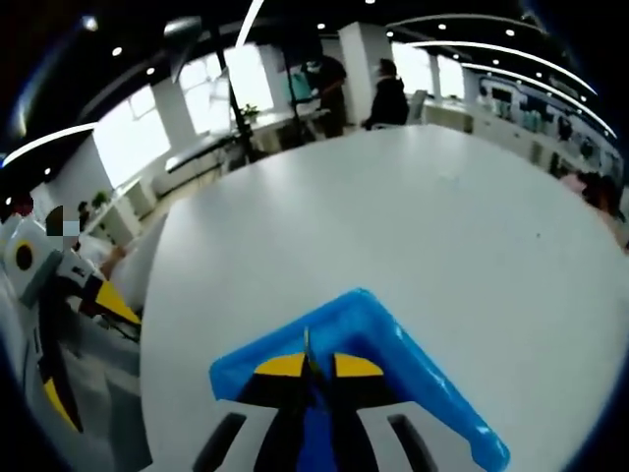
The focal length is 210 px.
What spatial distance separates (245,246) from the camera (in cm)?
29.0

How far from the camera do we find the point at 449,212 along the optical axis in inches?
10.45

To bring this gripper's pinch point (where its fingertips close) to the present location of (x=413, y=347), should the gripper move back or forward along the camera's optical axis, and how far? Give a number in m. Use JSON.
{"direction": "back", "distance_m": 0.024}

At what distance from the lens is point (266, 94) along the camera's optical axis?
2.883 meters

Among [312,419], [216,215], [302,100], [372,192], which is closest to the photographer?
[312,419]

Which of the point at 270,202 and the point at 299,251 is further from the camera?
the point at 270,202

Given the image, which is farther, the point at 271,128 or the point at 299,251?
the point at 271,128

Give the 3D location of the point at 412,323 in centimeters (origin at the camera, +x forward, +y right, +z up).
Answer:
(16.5, 8.5, -6.4)

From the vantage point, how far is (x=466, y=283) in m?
0.178

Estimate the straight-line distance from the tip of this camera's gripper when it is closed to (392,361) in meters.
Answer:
0.052

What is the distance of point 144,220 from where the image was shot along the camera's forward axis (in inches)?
101.89

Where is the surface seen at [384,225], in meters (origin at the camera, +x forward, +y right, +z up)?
(0.268, 0.091, 0.035)

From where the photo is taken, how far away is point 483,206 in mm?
262

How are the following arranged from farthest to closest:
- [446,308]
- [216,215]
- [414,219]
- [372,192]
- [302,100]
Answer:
[302,100] → [216,215] → [372,192] → [414,219] → [446,308]

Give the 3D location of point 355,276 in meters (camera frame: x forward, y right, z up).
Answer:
(0.216, 0.040, -0.026)

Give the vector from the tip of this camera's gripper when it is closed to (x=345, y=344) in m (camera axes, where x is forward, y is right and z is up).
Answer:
(0.033, 0.019, -0.015)

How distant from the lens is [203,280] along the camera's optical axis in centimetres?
25.3

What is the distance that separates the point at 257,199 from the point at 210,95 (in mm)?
704

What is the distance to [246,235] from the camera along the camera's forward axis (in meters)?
0.311

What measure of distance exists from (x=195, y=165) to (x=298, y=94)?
2.842m

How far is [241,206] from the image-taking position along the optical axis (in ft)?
1.269

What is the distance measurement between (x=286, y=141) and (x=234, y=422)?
101.90 inches

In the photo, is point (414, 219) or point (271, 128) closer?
point (414, 219)

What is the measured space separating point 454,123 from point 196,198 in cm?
328.0

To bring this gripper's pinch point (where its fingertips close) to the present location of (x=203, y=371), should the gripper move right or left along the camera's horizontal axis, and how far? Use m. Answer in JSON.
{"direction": "left", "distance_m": 0.115}

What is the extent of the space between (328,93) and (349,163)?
2020mm

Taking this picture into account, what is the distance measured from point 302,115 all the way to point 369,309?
2.084 meters
